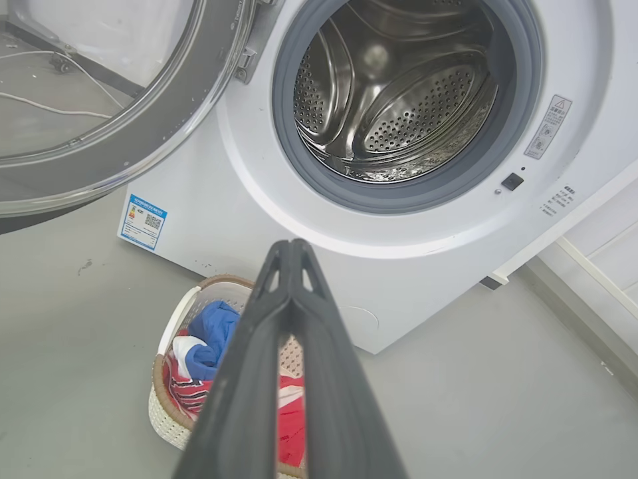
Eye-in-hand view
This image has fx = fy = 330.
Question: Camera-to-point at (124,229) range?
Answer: 58.9 cm.

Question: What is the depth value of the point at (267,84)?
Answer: 43.4 cm.

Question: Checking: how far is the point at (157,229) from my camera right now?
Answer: 58.0 cm.

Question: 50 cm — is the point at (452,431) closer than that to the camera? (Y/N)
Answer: N.

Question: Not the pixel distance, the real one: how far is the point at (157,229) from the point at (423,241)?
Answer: 47.3 cm.

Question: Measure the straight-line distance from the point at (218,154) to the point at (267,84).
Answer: 12.4 cm.

